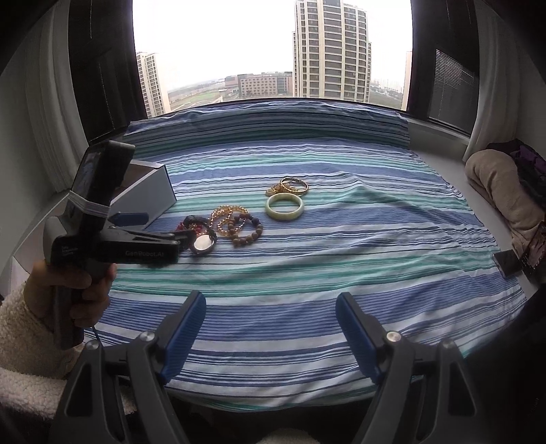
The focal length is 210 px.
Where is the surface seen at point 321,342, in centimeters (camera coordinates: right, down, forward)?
(6.5, 13.5, 23.6)

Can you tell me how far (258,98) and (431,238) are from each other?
2.715 ft

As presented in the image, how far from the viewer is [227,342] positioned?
24.2cm

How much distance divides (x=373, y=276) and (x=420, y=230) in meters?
0.185

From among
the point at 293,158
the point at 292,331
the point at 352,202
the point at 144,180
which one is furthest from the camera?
the point at 293,158

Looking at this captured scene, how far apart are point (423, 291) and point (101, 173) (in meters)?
0.432

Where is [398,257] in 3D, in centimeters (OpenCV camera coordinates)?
(22.6, 3.8, 32.0)

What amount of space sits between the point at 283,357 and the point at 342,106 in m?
0.827

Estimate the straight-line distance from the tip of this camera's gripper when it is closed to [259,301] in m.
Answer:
0.166

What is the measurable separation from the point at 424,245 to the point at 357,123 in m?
0.561

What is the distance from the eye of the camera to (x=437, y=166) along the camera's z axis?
1.951 feet

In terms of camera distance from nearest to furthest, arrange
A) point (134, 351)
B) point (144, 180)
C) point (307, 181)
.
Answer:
point (134, 351) < point (144, 180) < point (307, 181)

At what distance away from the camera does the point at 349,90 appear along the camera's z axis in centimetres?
72.0

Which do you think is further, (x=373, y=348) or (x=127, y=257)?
(x=127, y=257)

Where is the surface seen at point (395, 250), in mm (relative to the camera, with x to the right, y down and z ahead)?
(225, 28, 331)

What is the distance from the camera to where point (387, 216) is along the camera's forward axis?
394 millimetres

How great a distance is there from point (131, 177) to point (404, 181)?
775 mm

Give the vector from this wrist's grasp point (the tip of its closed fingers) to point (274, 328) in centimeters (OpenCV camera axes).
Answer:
(0.4, 8.4, 12.4)

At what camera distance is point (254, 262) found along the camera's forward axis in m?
0.333

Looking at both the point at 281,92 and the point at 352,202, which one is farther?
the point at 281,92

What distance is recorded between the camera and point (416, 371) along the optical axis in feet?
0.185

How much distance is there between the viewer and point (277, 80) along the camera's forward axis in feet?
2.335

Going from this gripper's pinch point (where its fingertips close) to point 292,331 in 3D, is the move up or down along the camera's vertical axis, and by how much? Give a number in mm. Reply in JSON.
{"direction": "down", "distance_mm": 87}

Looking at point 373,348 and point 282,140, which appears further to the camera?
point 282,140

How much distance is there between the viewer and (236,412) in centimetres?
19.1

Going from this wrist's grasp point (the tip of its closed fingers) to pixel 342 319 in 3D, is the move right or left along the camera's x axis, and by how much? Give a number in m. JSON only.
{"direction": "right", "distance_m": 0.039}

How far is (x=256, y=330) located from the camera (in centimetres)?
25.2
